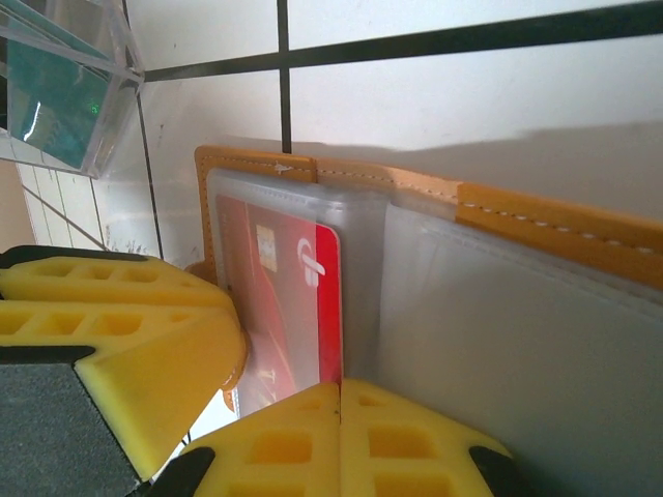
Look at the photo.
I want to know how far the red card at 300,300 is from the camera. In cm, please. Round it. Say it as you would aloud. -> nine centimetres
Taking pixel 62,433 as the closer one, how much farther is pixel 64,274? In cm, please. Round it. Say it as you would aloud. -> three centimetres
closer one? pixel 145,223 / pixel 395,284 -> pixel 395,284
